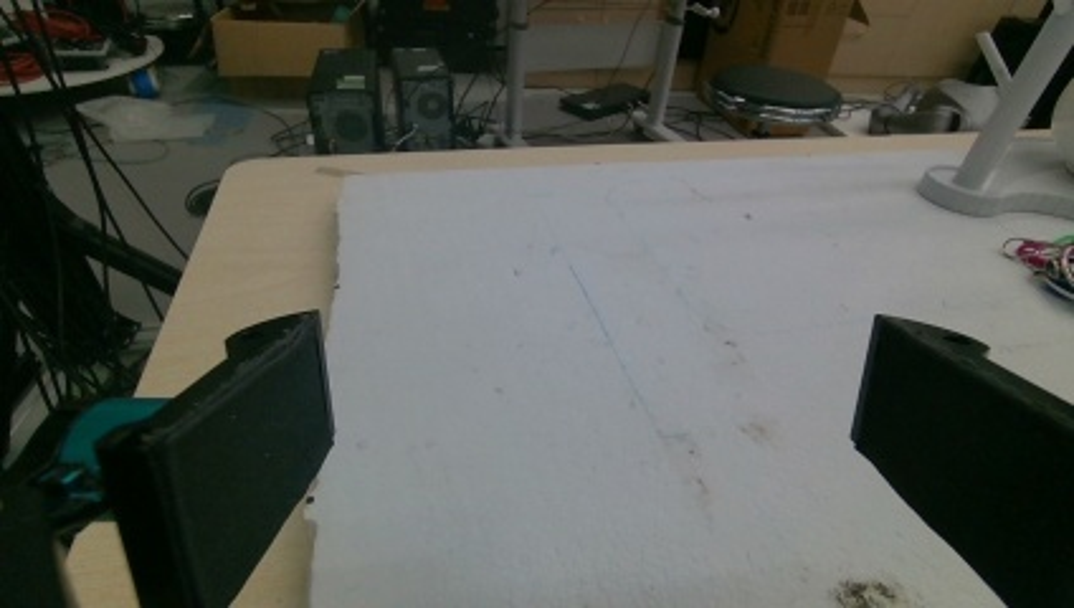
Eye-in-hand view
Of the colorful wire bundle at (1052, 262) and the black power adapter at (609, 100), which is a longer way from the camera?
black power adapter
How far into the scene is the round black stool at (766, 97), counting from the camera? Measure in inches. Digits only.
47.2
